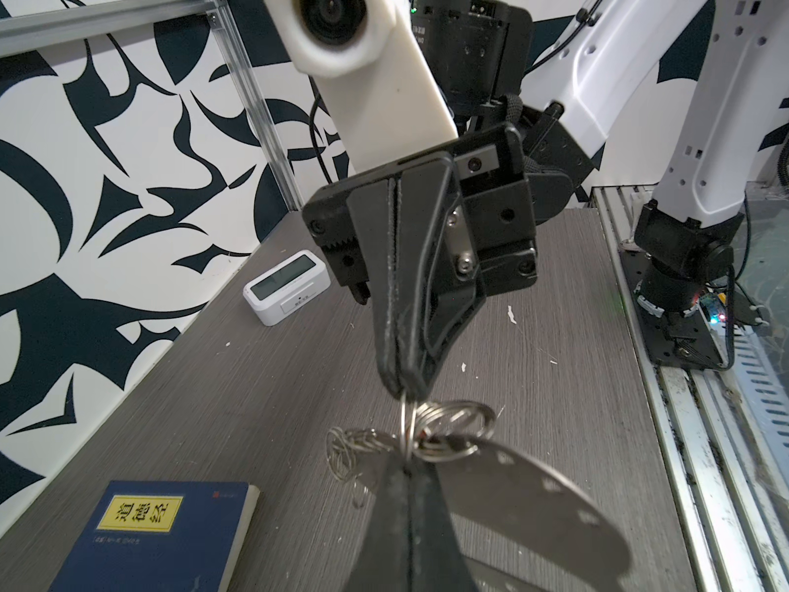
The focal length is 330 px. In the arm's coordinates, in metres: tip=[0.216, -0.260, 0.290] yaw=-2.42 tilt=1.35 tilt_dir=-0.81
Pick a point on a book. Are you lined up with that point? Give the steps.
Book: pixel (162, 535)
Going straight down, the gripper lands: below the picture
Error right in the picture ~ -0.306 m
Error up in the picture ~ 0.072 m
Picture right, in the arm's axes = (cos(yaw), sin(yaw)) = (cos(-2.42), sin(-2.42)) = (-0.751, -0.661)
Picture up, in the arm's axes = (-sin(yaw), cos(yaw)) = (0.661, -0.751)
Move = error right * picture right + error up * picture up = -0.306 * (-0.751, -0.661) + 0.072 * (0.661, -0.751) = (0.277, 0.148) m
Goal = tip + move = (0.216, -0.260) + (0.277, 0.148) = (0.493, -0.112) m
Length of the move = sqrt(0.277**2 + 0.148**2) = 0.314 m
Lined up (within 0.02 m)? 0.314 >= 0.02, so no
